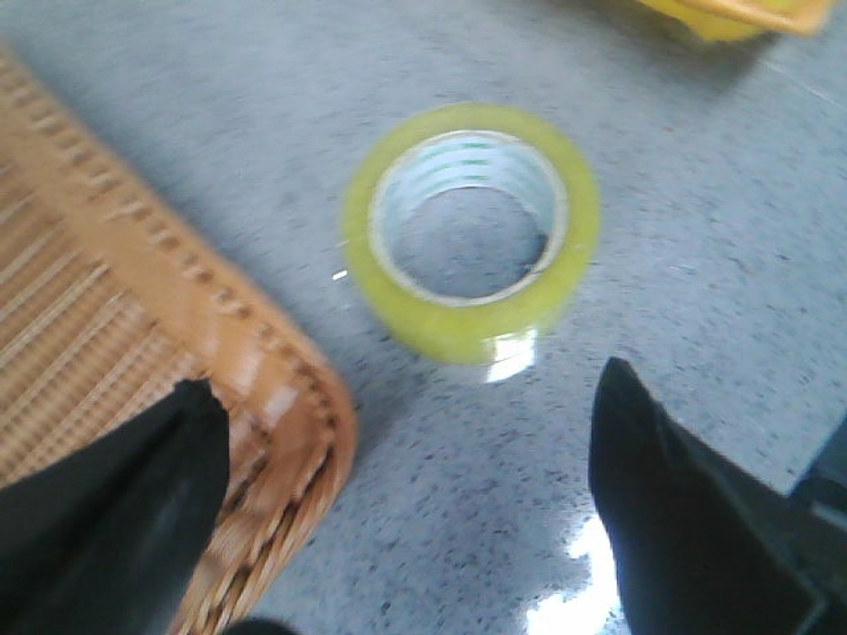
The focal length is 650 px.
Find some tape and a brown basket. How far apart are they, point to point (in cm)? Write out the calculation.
Tape: at (454, 146), depth ≈ 29.5 cm
Brown basket: at (119, 303), depth ≈ 31.4 cm
Difference in the image plane ≈ 17.6 cm
Depth difference = 31.4 - 29.5 = 1.9 cm
Straight-line distance = √(difference in the image plane² + depth difference²) = √(17.6² + 1.9²) = 17.7 cm
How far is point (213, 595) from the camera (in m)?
0.217
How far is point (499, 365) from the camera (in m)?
0.299
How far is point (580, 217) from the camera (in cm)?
26.8
